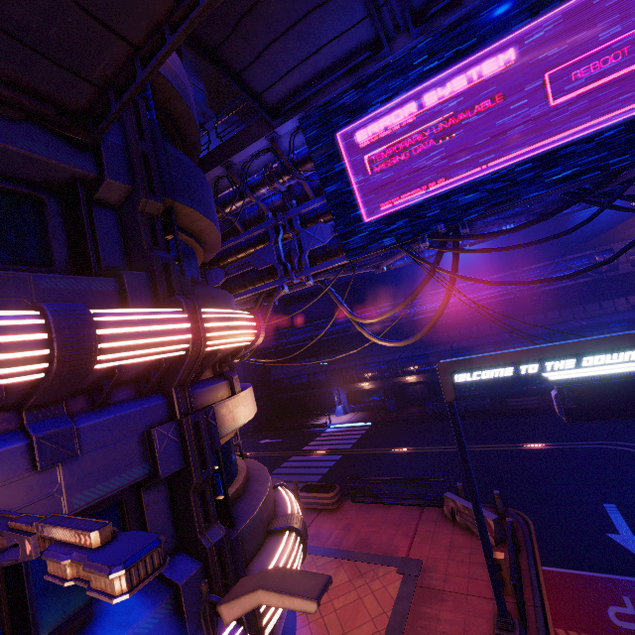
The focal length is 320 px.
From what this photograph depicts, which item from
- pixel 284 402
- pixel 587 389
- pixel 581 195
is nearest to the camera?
pixel 587 389

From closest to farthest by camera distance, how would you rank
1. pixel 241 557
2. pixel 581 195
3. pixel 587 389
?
pixel 241 557 < pixel 587 389 < pixel 581 195

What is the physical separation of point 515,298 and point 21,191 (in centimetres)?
3086

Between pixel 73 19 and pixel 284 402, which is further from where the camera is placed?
pixel 284 402

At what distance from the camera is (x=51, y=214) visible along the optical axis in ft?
15.8

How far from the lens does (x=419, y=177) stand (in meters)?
8.53

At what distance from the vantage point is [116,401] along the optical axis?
15.3 ft

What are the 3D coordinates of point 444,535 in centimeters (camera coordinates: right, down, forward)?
(494, 850, 1240)

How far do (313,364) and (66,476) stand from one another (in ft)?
109

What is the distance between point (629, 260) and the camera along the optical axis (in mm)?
22797

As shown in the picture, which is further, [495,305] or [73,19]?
[495,305]

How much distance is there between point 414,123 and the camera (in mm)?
8164

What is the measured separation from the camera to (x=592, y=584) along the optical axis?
30.3 feet

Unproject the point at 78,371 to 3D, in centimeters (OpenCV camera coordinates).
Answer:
(-267, 60, 355)

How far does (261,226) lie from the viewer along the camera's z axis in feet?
38.5

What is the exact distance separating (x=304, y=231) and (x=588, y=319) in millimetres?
23542

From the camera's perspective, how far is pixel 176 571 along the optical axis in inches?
188

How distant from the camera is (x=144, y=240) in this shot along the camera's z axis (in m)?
5.33

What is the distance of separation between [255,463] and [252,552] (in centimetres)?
315

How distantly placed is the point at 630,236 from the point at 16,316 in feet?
125

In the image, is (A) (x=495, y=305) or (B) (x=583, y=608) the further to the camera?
(A) (x=495, y=305)

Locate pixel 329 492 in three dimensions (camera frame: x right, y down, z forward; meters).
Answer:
(0.63, 8.95, 16.23)

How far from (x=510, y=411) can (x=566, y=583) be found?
16769mm
